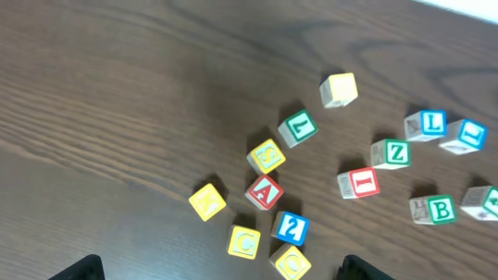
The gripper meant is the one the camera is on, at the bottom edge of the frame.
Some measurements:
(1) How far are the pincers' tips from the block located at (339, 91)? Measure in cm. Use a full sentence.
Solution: The distance from the fingertips to the block located at (339, 91) is 31.7 centimeters.
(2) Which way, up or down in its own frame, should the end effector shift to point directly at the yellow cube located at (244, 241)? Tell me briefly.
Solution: You'd move down.
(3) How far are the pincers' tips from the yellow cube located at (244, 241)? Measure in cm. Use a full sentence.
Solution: The distance from the fingertips to the yellow cube located at (244, 241) is 23.2 centimeters.
